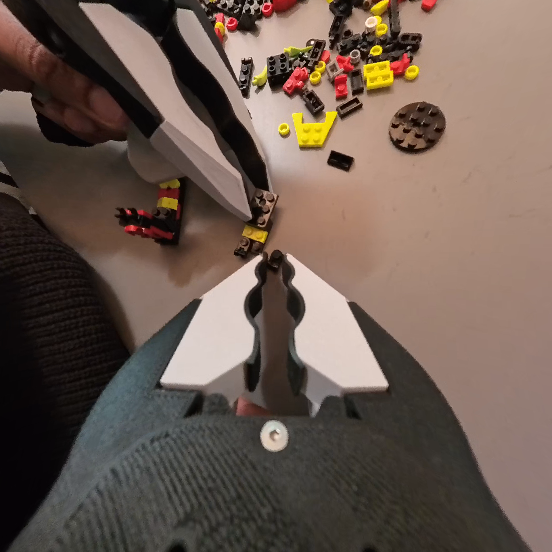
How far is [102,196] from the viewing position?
0.641 feet

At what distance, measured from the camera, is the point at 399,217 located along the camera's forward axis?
146 mm

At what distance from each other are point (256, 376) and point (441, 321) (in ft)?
0.388

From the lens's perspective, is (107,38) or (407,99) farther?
(407,99)

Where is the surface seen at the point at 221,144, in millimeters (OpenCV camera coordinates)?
(-34, -83, 145)

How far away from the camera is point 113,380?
65mm

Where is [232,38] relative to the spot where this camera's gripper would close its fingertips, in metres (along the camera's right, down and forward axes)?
(-0.035, -0.178, 0.036)

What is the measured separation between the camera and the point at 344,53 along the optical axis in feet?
0.545

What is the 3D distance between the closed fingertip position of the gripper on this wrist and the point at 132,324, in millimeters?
122

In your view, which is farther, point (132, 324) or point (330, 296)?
point (132, 324)

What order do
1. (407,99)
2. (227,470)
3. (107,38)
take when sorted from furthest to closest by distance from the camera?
(407,99) → (107,38) → (227,470)

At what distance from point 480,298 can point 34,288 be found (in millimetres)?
267

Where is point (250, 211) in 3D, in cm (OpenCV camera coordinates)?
(-1.6, -4.0, 14.4)

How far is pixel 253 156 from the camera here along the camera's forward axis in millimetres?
143

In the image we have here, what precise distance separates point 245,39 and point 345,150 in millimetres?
129

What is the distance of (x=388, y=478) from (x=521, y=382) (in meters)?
0.136

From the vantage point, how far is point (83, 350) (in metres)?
0.149

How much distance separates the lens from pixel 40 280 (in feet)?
0.481

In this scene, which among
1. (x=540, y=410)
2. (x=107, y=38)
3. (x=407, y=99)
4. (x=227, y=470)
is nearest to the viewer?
(x=227, y=470)

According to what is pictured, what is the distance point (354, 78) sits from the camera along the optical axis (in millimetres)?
162

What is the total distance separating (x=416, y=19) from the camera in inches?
6.27

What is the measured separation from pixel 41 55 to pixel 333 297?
0.539 feet

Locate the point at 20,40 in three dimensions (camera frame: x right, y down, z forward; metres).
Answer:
(-0.109, -0.101, 0.099)

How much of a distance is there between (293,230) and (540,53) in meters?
0.182

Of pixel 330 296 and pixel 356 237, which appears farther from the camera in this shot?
pixel 356 237

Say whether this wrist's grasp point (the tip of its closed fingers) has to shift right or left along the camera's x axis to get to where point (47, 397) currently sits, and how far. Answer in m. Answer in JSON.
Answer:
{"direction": "left", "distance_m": 0.133}

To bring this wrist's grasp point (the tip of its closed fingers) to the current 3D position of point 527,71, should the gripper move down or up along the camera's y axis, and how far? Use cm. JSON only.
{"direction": "up", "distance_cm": 11.0}
